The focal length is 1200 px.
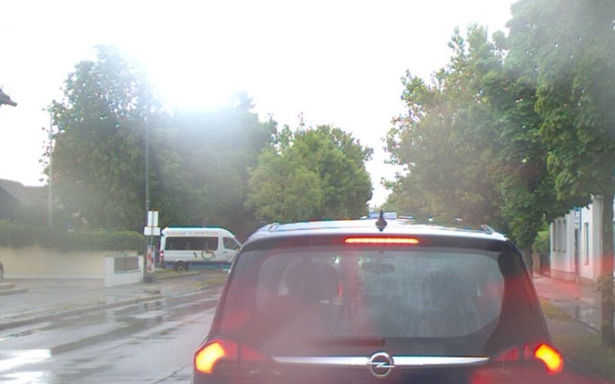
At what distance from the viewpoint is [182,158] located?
60.0 metres

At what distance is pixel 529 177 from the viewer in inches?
1185

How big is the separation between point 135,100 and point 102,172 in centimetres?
428

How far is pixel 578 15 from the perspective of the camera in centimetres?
1586

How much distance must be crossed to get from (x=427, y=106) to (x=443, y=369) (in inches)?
2065

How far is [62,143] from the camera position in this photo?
188ft

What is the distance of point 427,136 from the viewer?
55.9 m

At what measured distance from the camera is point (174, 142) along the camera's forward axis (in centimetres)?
5945

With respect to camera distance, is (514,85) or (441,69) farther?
(441,69)

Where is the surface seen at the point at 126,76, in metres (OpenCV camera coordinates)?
(-8.88, -5.41, 60.89)

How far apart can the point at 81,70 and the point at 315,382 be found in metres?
57.2

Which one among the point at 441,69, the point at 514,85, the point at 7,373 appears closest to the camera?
the point at 7,373

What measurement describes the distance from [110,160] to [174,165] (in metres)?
2.91

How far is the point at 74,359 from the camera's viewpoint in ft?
58.1

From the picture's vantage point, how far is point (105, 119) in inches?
2389

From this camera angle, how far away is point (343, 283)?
199 inches

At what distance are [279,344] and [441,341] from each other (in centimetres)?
67

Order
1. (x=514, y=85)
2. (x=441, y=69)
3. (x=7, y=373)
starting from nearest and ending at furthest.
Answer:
(x=7, y=373)
(x=514, y=85)
(x=441, y=69)

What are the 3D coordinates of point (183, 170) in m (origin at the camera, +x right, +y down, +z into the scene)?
(-5.93, -0.97, 59.05)

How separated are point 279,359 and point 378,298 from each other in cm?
49

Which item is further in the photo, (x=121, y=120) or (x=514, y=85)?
(x=121, y=120)

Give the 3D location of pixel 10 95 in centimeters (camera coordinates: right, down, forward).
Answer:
(-988, -304, 4171)
